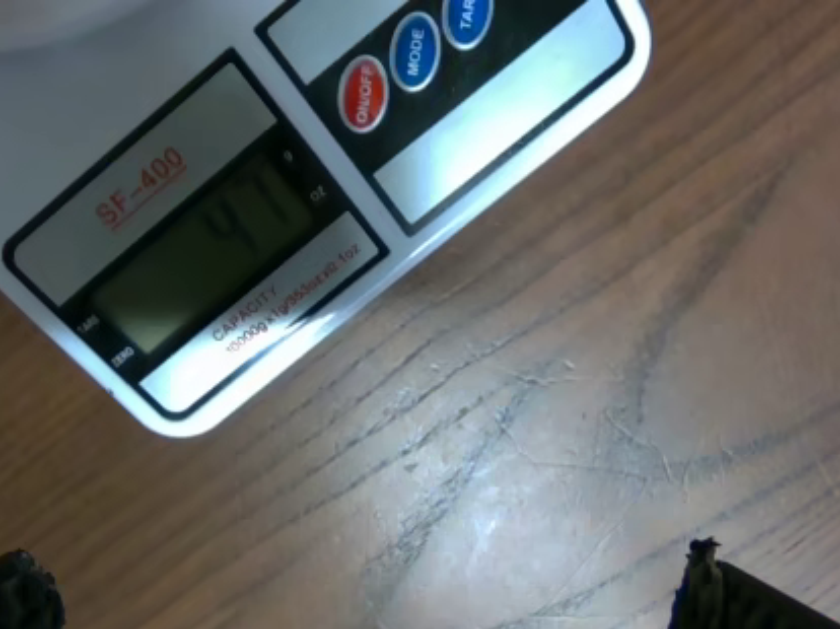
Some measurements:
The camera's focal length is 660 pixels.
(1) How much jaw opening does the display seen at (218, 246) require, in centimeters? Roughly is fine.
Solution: Close to 2 cm.
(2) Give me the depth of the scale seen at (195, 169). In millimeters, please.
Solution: Around 143 mm.
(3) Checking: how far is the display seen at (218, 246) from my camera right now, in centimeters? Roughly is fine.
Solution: Roughly 15 cm from the viewpoint.
